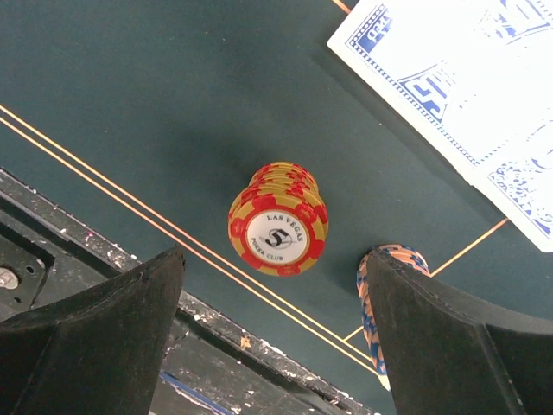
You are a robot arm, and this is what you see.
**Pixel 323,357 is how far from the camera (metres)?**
0.246 m

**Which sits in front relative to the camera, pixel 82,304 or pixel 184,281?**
pixel 82,304

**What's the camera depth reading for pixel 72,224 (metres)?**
0.231 m

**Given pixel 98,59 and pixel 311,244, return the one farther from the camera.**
pixel 98,59

